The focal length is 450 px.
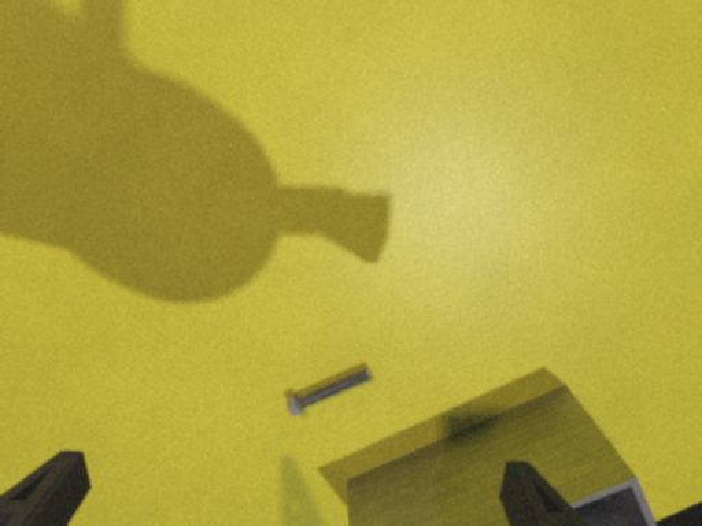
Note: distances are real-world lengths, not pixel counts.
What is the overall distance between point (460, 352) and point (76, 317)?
0.592 feet

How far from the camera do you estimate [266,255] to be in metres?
0.20

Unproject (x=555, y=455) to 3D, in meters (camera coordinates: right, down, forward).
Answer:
(0.091, 0.085, 0.200)

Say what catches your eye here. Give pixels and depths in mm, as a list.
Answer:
- bolt [327,392]: 218 mm

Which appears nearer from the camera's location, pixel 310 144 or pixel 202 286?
pixel 310 144

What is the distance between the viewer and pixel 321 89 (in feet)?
0.57

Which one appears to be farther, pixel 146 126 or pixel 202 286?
pixel 202 286

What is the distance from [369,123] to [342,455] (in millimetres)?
171

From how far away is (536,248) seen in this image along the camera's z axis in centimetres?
20.2

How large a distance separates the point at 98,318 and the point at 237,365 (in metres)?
0.07

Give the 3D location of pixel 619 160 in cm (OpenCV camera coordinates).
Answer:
(11.2, -4.3, 18.9)

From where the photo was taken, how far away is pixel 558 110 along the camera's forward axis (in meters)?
0.18

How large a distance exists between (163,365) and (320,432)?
0.281 ft

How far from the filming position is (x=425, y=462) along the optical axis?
0.23 meters

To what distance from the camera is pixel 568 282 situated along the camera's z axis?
209 millimetres

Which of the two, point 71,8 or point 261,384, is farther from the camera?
point 261,384

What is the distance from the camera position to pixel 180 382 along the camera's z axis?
22.2cm

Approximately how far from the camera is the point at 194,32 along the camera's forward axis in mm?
166
